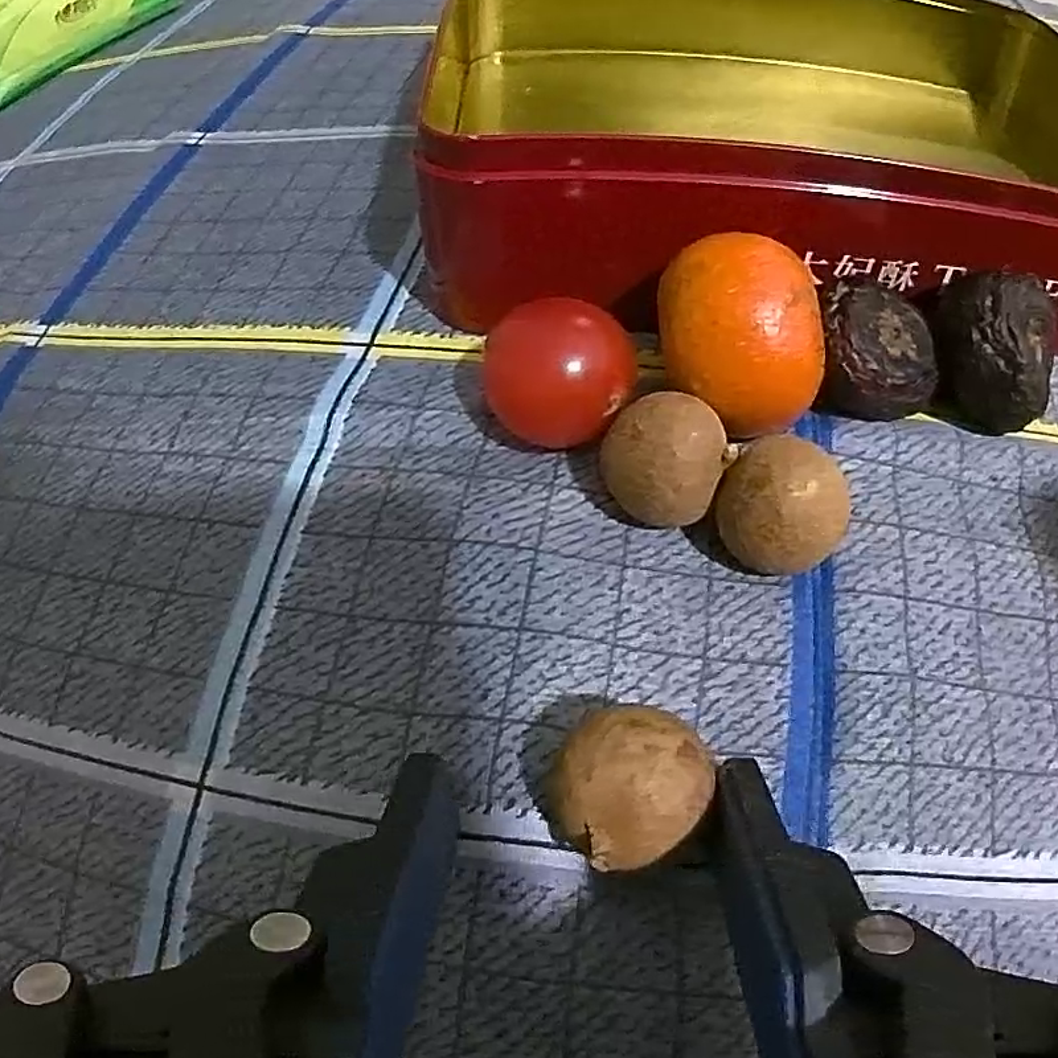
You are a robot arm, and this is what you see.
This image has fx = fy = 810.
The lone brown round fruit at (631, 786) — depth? 10.9 cm
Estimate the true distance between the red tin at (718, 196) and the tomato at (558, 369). 5.2 cm
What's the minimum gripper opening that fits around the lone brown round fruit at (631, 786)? 2.4 cm
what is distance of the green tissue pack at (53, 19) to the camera 28.7 cm
